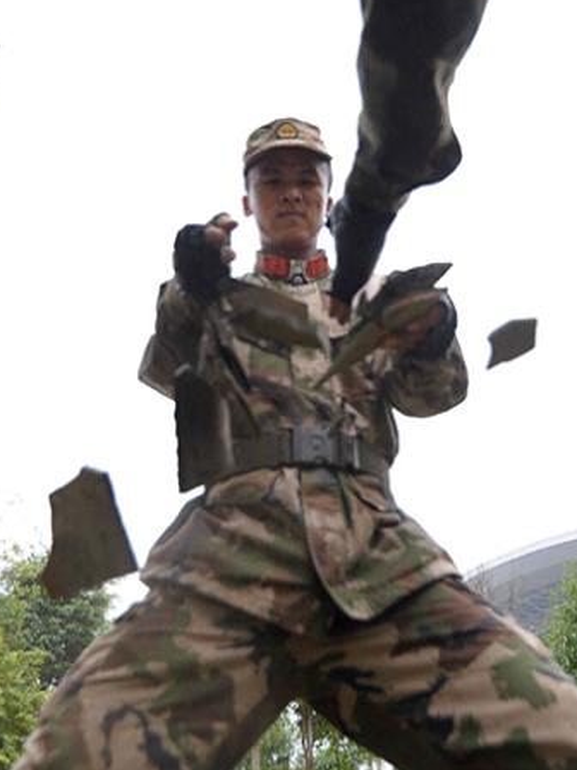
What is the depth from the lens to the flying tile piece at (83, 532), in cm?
205.5
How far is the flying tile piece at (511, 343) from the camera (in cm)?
226.6
